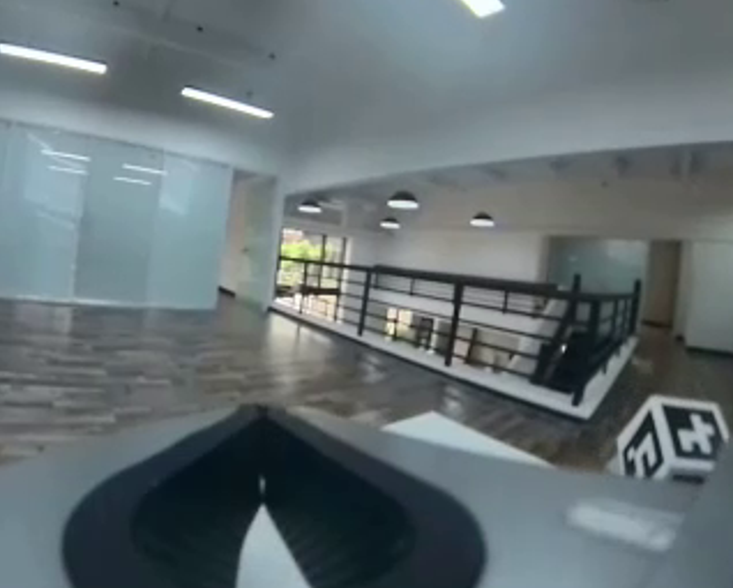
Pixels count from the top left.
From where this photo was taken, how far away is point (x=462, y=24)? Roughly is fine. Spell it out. two hundred ninety centimetres
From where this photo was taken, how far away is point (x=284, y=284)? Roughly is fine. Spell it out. five hundred eight centimetres
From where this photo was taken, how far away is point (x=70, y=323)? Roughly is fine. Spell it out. two hundred forty-seven centimetres
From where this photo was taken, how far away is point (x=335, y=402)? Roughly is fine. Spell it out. two hundred forty-five centimetres
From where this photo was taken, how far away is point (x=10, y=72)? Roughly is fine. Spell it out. two hundred one centimetres
